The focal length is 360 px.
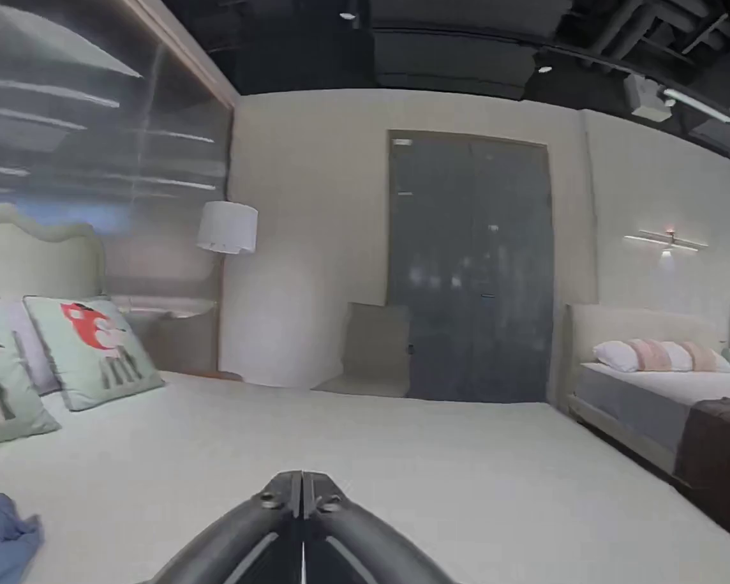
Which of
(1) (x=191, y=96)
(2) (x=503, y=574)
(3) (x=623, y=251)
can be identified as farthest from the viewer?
(3) (x=623, y=251)

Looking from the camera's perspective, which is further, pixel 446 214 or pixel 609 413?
pixel 446 214

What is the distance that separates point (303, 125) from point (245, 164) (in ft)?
2.023

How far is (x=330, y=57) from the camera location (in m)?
2.970

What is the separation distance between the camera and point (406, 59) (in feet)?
8.373

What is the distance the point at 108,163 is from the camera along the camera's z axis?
1492mm

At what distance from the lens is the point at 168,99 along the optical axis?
1981 millimetres

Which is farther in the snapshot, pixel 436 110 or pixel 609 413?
pixel 436 110

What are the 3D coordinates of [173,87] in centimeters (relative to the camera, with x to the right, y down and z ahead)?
(-125.3, -144.2, 200.8)

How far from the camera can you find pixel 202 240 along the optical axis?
2.182 m

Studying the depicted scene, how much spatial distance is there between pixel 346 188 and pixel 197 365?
184.0cm

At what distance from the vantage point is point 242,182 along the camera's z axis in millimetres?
2955

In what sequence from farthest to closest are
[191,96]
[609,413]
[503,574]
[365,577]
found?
1. [191,96]
2. [609,413]
3. [503,574]
4. [365,577]

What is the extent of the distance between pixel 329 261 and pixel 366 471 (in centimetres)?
231.7

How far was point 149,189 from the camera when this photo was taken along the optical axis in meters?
1.887

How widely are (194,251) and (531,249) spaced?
8.759ft

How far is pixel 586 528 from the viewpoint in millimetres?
451

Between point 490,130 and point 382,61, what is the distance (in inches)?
42.46

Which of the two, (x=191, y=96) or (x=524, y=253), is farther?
(x=524, y=253)

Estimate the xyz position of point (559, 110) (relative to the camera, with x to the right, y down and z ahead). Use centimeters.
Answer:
(187.3, -171.1, 288.7)

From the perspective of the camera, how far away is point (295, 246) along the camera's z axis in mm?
2904

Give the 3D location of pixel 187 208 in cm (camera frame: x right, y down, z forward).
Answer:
(-125.3, -62.4, 235.6)

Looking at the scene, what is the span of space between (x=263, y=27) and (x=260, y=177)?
1753mm
